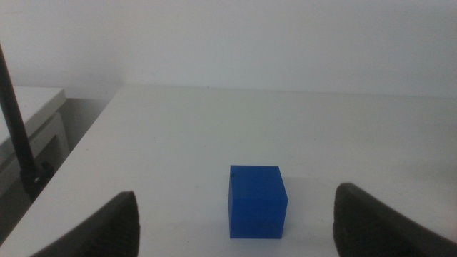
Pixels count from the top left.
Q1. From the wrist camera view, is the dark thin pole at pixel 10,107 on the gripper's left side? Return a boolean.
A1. True

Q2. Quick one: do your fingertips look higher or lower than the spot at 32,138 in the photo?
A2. Lower

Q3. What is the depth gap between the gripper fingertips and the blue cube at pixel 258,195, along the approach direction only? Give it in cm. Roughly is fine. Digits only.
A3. 15

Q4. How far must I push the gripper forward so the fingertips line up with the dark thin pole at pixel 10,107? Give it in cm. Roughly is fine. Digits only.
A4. 30

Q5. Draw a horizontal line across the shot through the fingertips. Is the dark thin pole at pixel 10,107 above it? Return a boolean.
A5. True

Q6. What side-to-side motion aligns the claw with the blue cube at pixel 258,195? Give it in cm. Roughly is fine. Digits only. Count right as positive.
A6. 2

